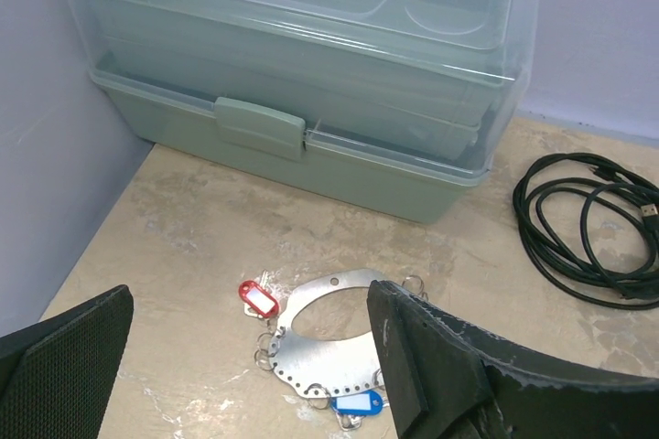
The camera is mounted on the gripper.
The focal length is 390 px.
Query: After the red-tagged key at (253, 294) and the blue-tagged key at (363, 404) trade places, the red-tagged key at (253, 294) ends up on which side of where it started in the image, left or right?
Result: right
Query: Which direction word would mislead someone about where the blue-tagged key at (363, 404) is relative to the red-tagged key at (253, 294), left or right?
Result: left
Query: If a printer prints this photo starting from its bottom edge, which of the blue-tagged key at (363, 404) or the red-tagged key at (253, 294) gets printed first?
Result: the blue-tagged key
